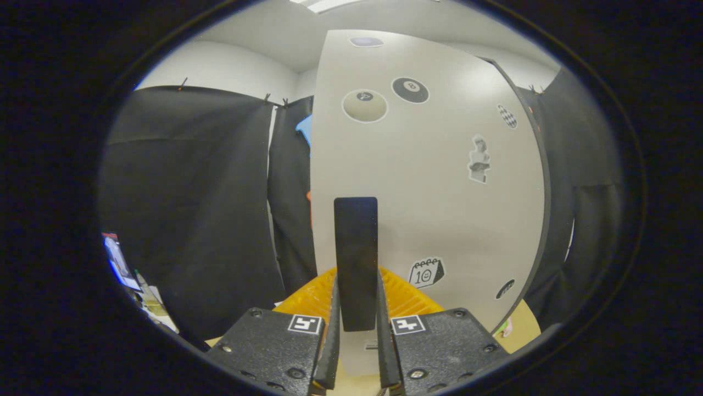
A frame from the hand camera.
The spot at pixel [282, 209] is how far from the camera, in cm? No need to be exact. 106 centimetres.
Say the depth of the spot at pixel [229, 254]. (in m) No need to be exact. 0.78 metres.
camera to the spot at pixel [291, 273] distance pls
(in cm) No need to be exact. 104 centimetres.
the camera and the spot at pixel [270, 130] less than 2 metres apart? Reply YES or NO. YES.
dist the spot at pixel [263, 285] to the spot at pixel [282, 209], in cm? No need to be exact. 61 centimetres.
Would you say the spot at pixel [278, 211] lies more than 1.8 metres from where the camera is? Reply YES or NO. NO.
